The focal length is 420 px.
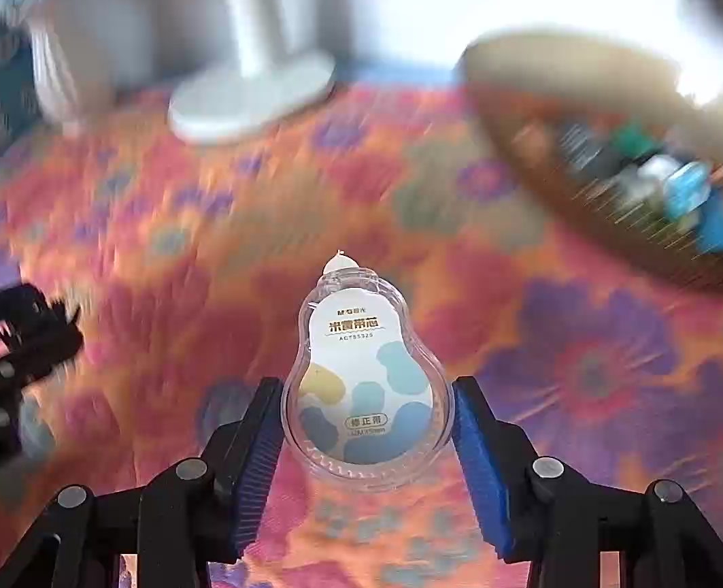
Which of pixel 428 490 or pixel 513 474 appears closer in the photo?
pixel 513 474

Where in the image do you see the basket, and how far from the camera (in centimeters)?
(576,83), 28.4 centimeters

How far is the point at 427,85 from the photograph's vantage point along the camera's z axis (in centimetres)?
34.0

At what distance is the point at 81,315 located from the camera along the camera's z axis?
20.7 cm

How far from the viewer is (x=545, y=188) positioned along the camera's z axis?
171 mm

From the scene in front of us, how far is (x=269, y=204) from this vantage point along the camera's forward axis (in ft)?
0.831

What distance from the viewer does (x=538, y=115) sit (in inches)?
11.24

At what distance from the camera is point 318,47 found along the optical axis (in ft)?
1.348

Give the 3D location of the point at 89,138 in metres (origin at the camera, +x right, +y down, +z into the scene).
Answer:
(-0.280, -0.157, 0.343)

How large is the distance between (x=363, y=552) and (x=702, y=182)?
9.22 inches

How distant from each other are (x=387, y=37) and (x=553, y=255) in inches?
12.57

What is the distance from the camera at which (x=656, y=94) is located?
10.17 inches

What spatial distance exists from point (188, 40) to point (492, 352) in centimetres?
49.6

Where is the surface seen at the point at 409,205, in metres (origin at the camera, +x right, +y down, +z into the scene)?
(0.029, -0.053, 0.245)

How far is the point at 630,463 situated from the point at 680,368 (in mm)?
61

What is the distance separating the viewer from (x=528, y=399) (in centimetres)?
16.4

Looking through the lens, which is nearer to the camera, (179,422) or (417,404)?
(417,404)

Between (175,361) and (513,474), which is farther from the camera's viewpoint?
(175,361)

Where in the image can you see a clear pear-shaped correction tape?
[366, 377]
